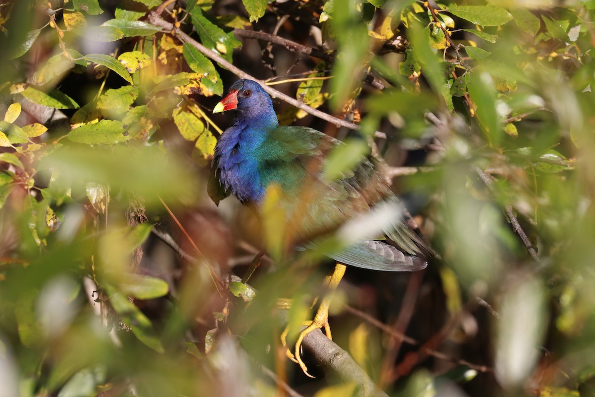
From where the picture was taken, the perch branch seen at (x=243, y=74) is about 90.9 cm away.
